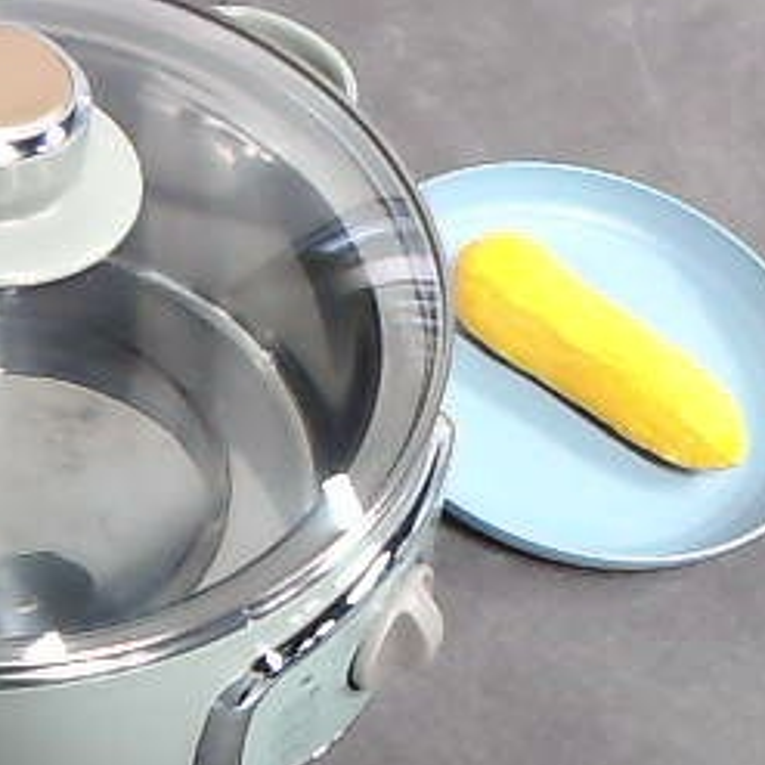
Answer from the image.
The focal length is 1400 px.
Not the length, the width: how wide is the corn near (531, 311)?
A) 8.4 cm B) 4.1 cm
B

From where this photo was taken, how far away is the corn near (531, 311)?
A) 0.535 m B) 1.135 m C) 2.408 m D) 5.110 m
A

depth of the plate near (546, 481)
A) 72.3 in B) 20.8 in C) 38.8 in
B

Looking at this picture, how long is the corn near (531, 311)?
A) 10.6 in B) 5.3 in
B

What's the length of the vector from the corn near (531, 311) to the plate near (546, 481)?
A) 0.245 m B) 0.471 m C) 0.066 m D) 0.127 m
C

